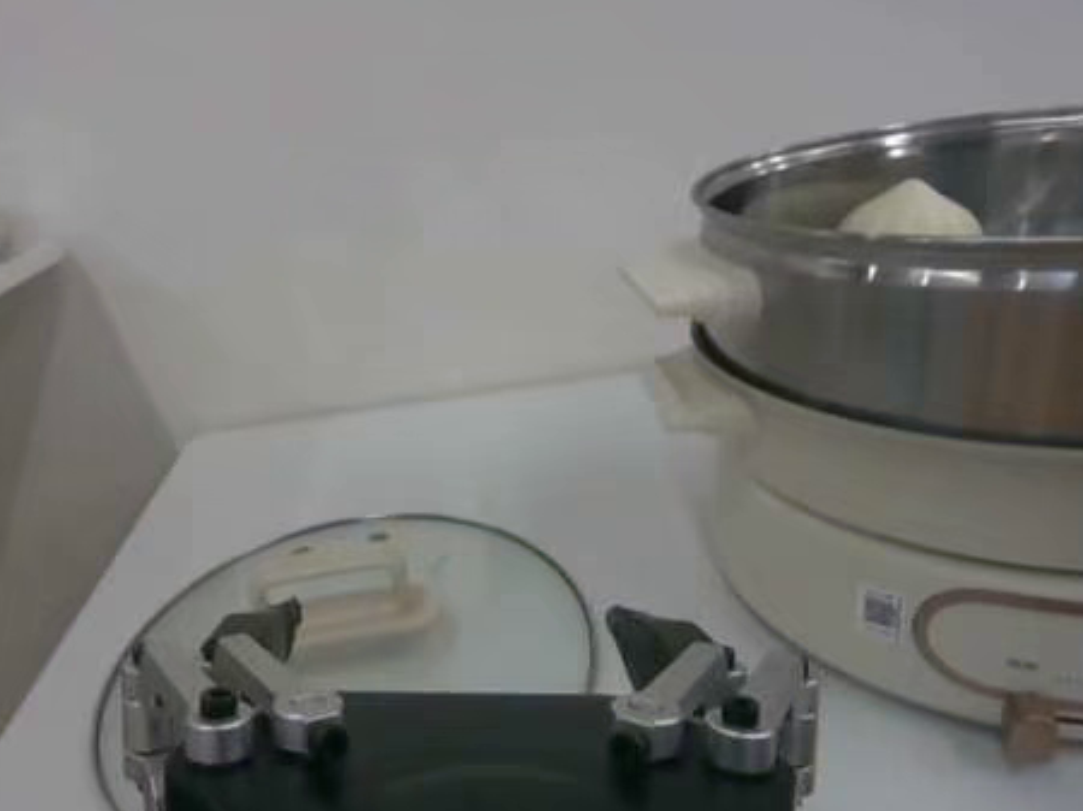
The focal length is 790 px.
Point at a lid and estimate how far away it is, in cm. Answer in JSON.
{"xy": [480, 638], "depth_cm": 45.7}
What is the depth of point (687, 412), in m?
0.377
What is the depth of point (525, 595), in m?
0.481
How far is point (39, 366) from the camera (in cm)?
76.9
